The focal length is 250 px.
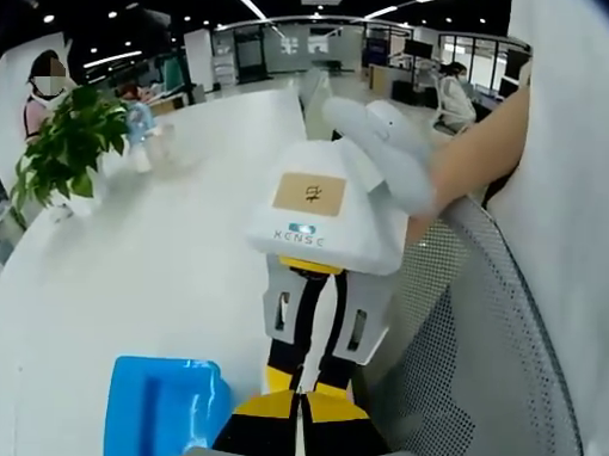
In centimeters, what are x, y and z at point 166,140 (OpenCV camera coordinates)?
(-31.1, -21.4, 49.5)

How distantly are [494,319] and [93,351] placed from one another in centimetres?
46.5

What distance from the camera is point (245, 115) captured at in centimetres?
93.8

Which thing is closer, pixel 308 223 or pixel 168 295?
pixel 308 223

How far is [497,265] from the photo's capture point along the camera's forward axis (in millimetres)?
153

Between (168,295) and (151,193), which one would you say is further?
(151,193)

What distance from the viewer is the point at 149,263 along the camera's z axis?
349mm

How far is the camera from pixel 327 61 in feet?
14.917

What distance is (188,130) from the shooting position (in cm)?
87.4

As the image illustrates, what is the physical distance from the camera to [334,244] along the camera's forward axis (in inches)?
3.34

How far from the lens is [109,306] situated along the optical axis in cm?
28.7

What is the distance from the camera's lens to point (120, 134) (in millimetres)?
490

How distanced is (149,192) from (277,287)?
20.69 inches

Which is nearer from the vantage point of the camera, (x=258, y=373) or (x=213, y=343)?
(x=258, y=373)

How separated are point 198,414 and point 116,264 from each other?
311 millimetres

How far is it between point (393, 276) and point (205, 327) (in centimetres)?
22.9

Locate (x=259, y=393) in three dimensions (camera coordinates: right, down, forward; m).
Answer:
(-0.045, 0.161, 0.206)

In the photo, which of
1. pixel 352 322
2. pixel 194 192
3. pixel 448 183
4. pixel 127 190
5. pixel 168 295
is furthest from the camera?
pixel 127 190

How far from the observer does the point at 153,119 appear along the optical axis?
1.785ft

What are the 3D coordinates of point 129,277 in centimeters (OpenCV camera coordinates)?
(-28.1, 6.8, 32.8)

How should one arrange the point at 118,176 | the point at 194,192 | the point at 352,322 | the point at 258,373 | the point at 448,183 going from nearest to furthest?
1. the point at 352,322
2. the point at 448,183
3. the point at 258,373
4. the point at 194,192
5. the point at 118,176

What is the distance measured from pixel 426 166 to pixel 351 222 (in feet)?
0.116

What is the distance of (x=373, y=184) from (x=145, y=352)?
31.2 cm
